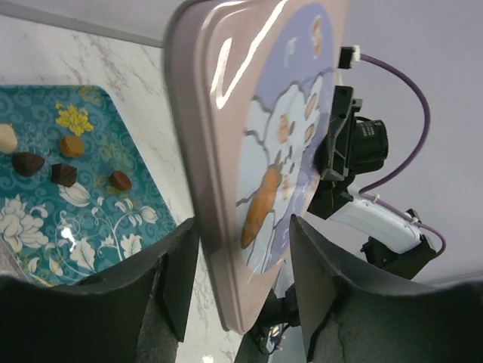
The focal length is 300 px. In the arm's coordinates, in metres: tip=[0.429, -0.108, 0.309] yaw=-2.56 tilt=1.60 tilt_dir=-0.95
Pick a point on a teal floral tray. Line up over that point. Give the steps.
Teal floral tray: pixel (64, 234)
Spot straight below the gripper: left of the image
Gap right in the image ≈ 0.045 m
Gap up in the image ≈ 0.118 m
Image right, in the arm's axes = (cos(yaw), sin(yaw)) = (cos(-2.56), sin(-2.56)) = (-0.836, -0.549)
Image up, in the arm's axes = (-sin(yaw), cos(yaw)) = (0.549, -0.836)
Move = gap right * image right + gap up * image up = 0.045 * (-0.836, -0.549) + 0.118 * (0.549, -0.836) = (0.027, -0.123) m
Goal = tip + move = (0.429, -0.108) + (0.027, -0.123) = (0.456, -0.231) m
Distance to move = sqrt(0.027^2 + (-0.123)^2) = 0.126 m
Lined up already (within 0.02 m)? 0.126 >= 0.02, so no
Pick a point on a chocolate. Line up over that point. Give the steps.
Chocolate: pixel (26, 162)
Spot straight below the gripper: left of the image
Gap right in the image ≈ -0.039 m, after correcting for the viewing angle (in raw pixels, the point is right of the landing spot)
Gap up in the image ≈ 0.165 m
Image right, in the arm's axes = (cos(yaw), sin(yaw)) = (cos(-2.56), sin(-2.56)) = (-0.836, -0.549)
Image up, in the arm's axes = (-sin(yaw), cos(yaw)) = (0.549, -0.836)
Move = gap right * image right + gap up * image up = -0.039 * (-0.836, -0.549) + 0.165 * (0.549, -0.836) = (0.123, -0.117) m
Goal = tip + move = (0.429, -0.108) + (0.123, -0.117) = (0.552, -0.225) m
Distance to move = sqrt(0.123^2 + (-0.117)^2) = 0.170 m
Lined up already (within 0.02 m)? 0.170 >= 0.02, so no
